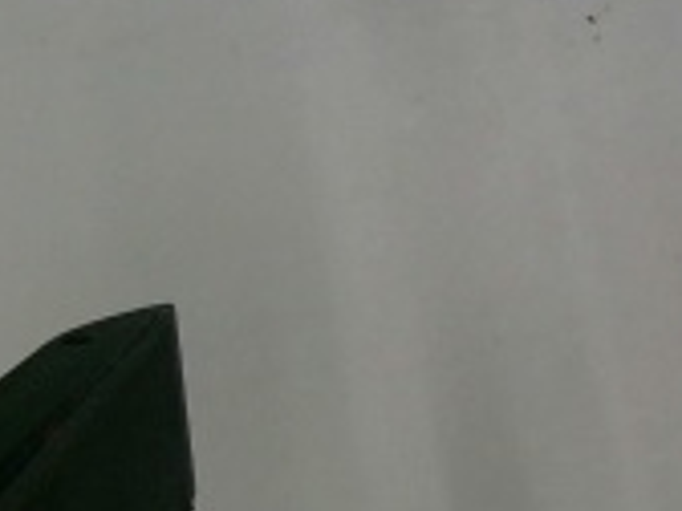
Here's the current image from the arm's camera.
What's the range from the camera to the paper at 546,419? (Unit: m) 0.201 metres
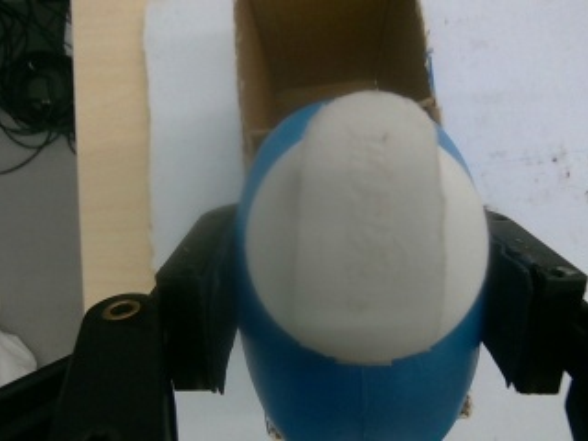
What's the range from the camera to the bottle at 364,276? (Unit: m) 0.068 metres
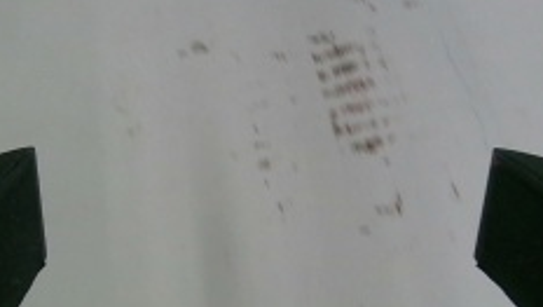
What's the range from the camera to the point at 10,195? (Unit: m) 0.080 metres
